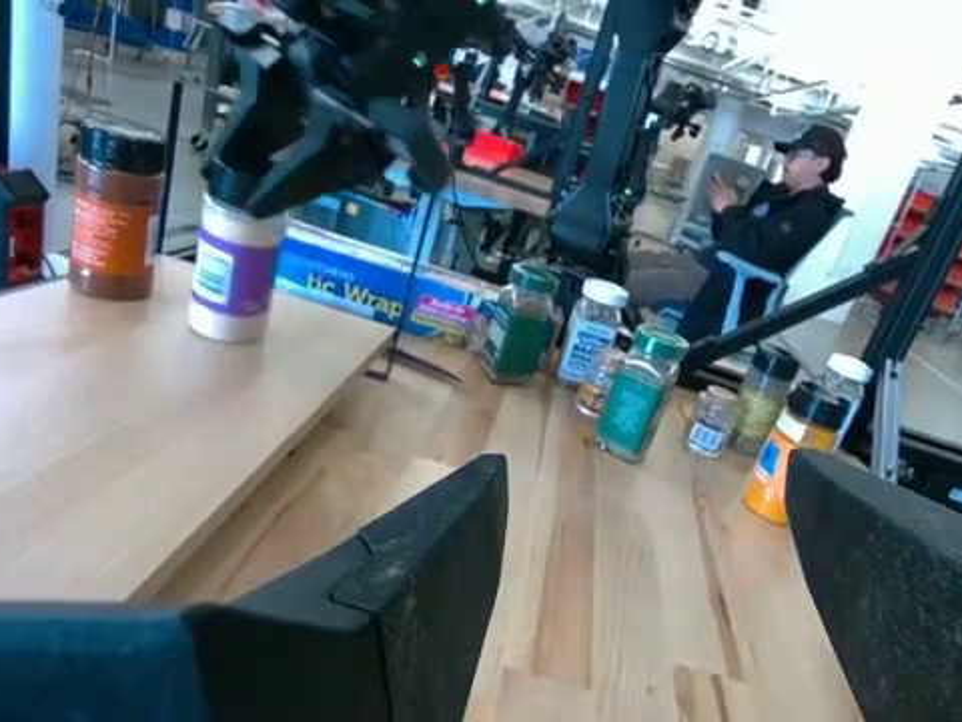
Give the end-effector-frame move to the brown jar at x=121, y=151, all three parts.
Left by 284 mm, up by 46 mm, forward by 304 mm.
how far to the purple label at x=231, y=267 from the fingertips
Around 375 mm.
